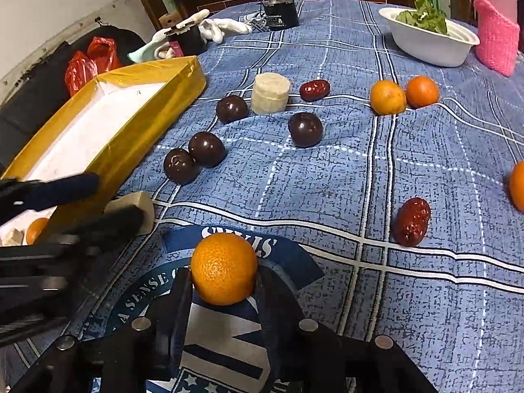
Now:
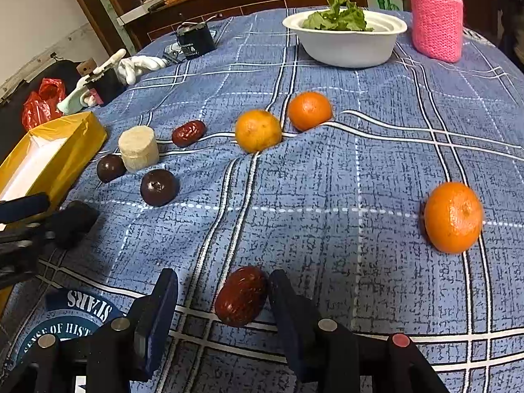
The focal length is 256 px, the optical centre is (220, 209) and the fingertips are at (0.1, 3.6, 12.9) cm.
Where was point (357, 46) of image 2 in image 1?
[443, 48]
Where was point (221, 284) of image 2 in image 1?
[387, 217]
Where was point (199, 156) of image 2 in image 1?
[334, 110]
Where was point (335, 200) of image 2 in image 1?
[453, 162]
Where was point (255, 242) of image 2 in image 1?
[406, 185]
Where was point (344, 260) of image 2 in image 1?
[470, 204]
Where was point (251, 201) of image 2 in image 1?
[393, 153]
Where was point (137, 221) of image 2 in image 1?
[283, 158]
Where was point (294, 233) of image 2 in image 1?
[433, 181]
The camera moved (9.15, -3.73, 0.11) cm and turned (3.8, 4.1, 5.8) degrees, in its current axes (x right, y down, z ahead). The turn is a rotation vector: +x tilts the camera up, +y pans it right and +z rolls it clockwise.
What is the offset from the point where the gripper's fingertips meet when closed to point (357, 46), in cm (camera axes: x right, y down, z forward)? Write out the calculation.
In image 1: (443, 48)
Lens distortion: too large to triangulate
Depth ~ 18.8 cm
Right of the camera ~ 13.6 cm
Down from the camera ~ -16.1 cm
Offset = (right, down, depth) - fingertips = (13.6, -16.1, 18.8) - (0.1, 3.6, 12.9) = (13.5, -19.7, 5.9) cm
Is that point where the fingertips would close? no
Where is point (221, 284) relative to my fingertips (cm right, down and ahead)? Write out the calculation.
In image 1: (387, 217)
Lens distortion: too large to triangulate
Depth ~ 13.5 cm
Right of the camera ~ 0.0 cm
Down from the camera ~ 4.1 cm
Offset = (right, down, depth) - fingertips = (0.0, 4.1, 13.5) - (0.1, 3.6, 12.9) = (-0.1, 0.5, 0.6) cm
Is that point where the fingertips would close? yes
